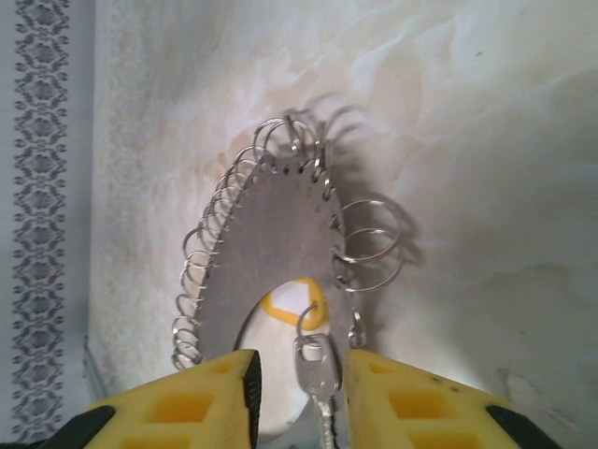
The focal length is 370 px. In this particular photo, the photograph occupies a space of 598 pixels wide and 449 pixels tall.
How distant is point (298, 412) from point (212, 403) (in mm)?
97

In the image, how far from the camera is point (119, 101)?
1.441 ft

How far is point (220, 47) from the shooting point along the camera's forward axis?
0.212 meters

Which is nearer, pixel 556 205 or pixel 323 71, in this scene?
pixel 556 205

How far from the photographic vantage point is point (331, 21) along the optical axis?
5.39 inches

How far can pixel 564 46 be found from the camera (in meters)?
0.077

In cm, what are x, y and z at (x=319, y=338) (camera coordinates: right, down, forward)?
(0.7, 3.9, 13.0)

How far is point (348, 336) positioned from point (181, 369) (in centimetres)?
18.3

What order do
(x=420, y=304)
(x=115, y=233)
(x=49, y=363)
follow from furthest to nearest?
(x=49, y=363) → (x=115, y=233) → (x=420, y=304)

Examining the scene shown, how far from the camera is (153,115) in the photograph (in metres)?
0.321

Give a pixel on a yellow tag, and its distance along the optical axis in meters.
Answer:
[280, 307], 0.158 meters

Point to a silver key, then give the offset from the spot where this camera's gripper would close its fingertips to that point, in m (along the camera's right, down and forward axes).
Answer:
(316, 362), offset (0.005, 0.012, 0.037)

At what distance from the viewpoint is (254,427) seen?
0.086 m

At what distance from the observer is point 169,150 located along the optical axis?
0.938 feet

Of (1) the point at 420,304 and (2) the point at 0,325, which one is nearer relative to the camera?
(1) the point at 420,304

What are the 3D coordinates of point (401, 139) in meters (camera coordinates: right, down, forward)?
(0.031, -0.027, 0.111)

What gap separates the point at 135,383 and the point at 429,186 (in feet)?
1.217

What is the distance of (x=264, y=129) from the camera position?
0.173m

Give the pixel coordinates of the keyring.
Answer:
(271, 253)
